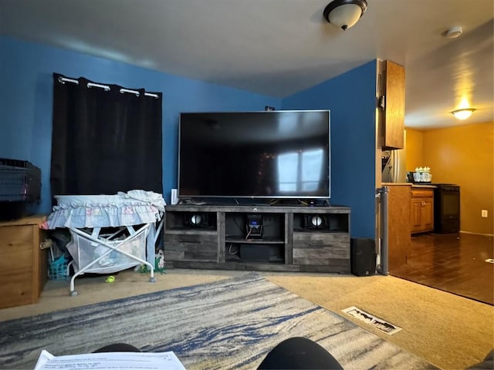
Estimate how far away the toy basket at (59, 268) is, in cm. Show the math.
Endpoints: (60, 255), (60, 279)
Physical size ~ 20.5 cm
Size in pixels = 279 - 255 = 24 px
Focal length ~ 240 px
Distance = focal length * physical size / size in pixels = 240 * 20.5 / 24 = 205.0 cm
